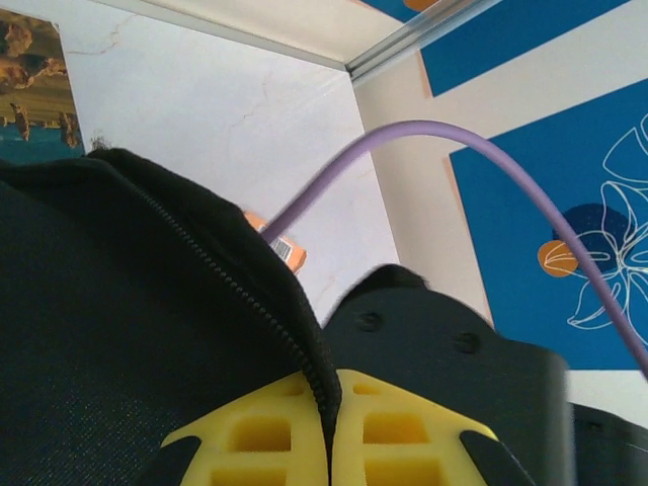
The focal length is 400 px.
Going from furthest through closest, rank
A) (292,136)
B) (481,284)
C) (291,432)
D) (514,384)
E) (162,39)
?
(481,284) → (292,136) → (162,39) → (514,384) → (291,432)

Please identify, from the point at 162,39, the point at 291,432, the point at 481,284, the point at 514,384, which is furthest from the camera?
the point at 481,284

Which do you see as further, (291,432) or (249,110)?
(249,110)

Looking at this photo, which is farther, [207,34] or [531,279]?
[531,279]

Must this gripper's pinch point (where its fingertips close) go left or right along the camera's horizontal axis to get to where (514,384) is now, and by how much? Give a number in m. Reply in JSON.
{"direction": "right", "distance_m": 0.045}

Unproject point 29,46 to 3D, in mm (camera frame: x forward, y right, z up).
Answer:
(376, -281, 185)

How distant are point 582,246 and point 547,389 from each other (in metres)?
0.642

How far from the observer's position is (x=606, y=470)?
0.477 ft

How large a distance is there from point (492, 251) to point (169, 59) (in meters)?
0.602

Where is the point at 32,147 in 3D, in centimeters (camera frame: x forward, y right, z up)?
(35.9, -26.6, 8.5)

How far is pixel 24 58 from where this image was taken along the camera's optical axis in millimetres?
370

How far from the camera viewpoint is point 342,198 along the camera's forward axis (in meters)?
0.691

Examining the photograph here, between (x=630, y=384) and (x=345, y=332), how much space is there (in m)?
0.713

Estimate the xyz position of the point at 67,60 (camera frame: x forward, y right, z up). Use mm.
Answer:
(406, -265, 186)

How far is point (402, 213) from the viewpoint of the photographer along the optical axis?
825mm

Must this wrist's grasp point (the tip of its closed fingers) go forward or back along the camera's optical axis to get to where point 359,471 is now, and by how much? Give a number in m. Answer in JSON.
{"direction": "back", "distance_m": 0.038}

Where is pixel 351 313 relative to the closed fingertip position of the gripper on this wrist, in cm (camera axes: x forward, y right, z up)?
(2.4, 0.6, 1.3)

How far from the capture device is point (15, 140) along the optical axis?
350mm

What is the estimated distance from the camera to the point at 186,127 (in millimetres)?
494

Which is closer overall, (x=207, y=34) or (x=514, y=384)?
(x=514, y=384)

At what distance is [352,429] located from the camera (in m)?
0.065

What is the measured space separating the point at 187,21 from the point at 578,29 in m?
0.575

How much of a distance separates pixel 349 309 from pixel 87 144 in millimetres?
397

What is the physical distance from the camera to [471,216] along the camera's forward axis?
2.420 ft

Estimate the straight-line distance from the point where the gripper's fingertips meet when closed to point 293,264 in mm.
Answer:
441

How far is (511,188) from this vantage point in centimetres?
68.8
